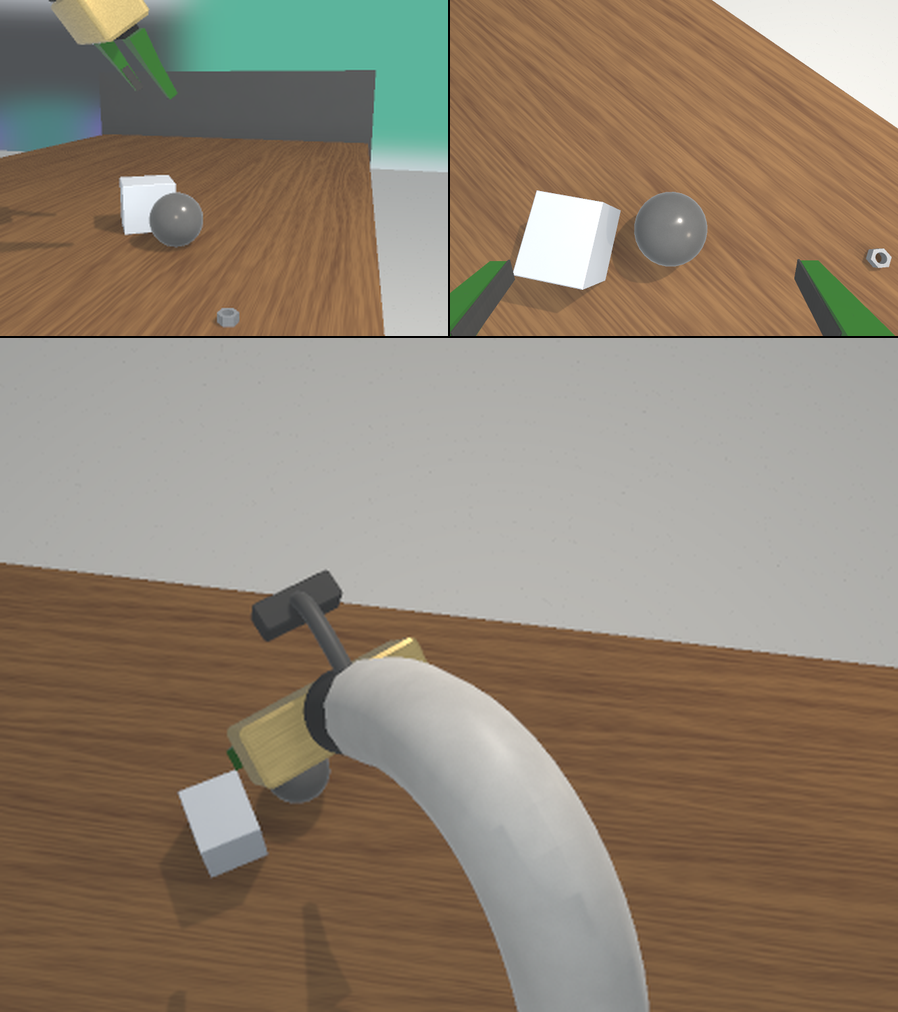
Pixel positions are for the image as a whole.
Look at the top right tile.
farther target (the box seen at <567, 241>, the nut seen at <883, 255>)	The nut
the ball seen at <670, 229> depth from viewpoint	9 in
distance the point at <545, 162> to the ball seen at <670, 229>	7 in
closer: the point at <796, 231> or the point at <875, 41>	The point at <796, 231>
